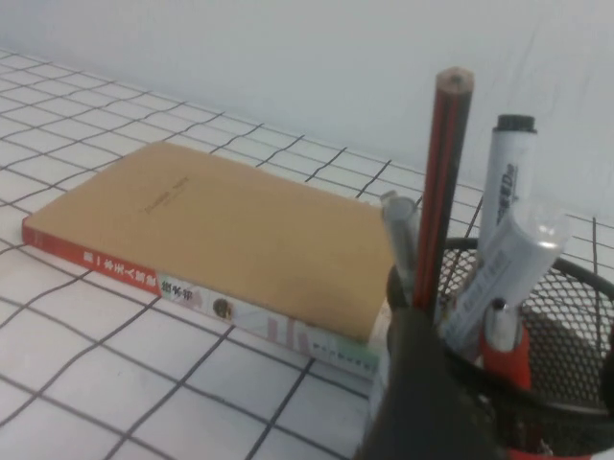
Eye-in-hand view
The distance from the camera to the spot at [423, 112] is 56.2 centimetres.
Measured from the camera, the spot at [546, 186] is 54.0 centimetres away.
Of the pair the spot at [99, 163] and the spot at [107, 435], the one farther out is the spot at [99, 163].
